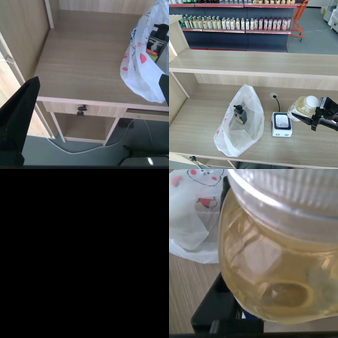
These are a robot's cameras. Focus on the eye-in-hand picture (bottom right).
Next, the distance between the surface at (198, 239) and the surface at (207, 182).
~13 cm

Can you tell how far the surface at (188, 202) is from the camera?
~40 cm

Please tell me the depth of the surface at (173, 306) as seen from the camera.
~30 cm

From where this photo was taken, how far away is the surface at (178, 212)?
~40 cm

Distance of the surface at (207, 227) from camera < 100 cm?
Yes

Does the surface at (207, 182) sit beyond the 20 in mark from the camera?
No

